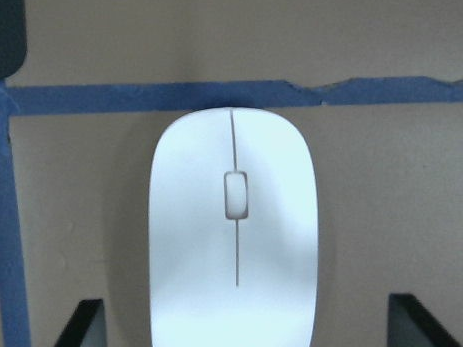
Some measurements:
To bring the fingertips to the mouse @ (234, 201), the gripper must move 0.4 centimetres left, 3.9 centimetres up and 0.3 centimetres back.
